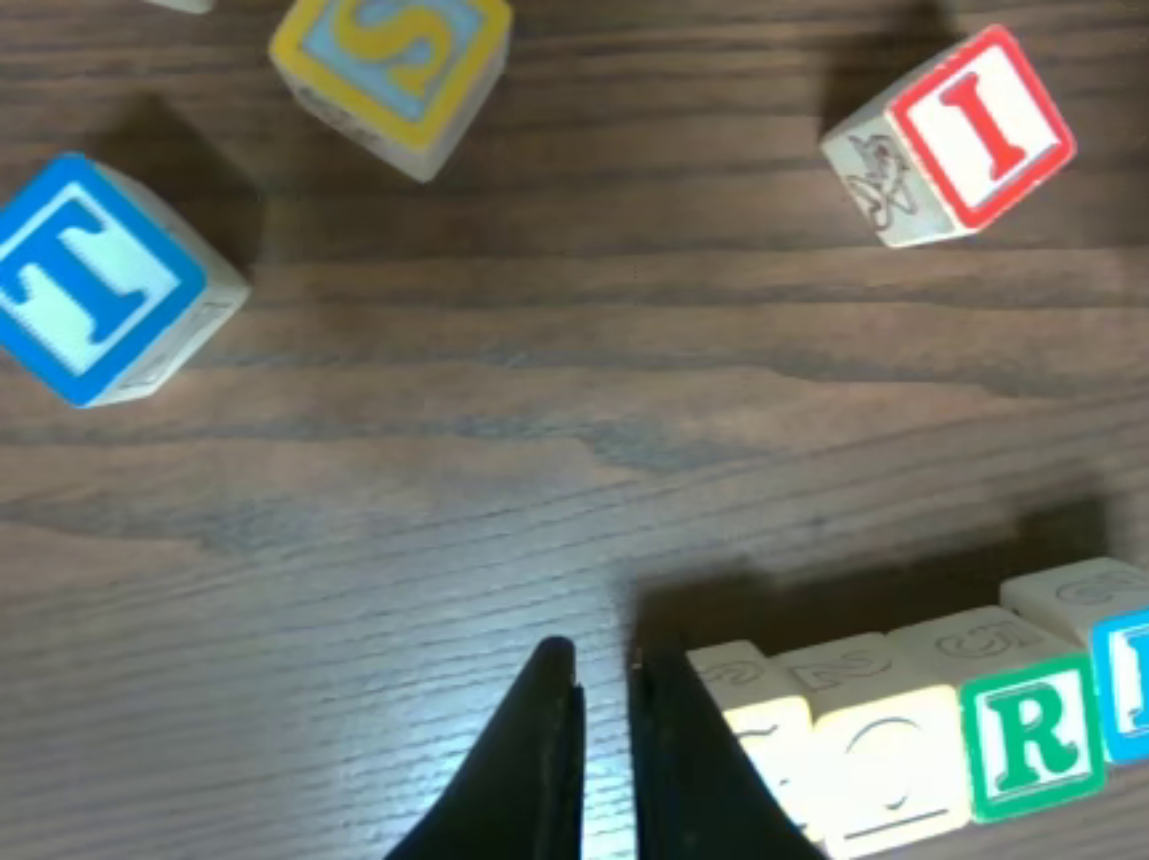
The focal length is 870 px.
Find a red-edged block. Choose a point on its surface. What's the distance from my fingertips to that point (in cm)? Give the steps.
Where the fingertips would meet: pixel (591, 688), depth ≈ 9.5 cm
Red-edged block: pixel (980, 126), depth ≈ 16.1 cm
Ahead = object depth - fingertip depth = 16.1 - 9.5 = 6.6 cm
Right of the fingertips ≈ 7.2 cm
Down from the fingertips ≈ -8.2 cm
Total distance = sqrt(ahead^2 + right^2 + down^2) = sqrt(6.6^2 + 7.2^2 + (-8.2)^2) = 12.8 cm
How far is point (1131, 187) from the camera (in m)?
0.201
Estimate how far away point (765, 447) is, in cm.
18.9
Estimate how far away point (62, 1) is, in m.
0.161
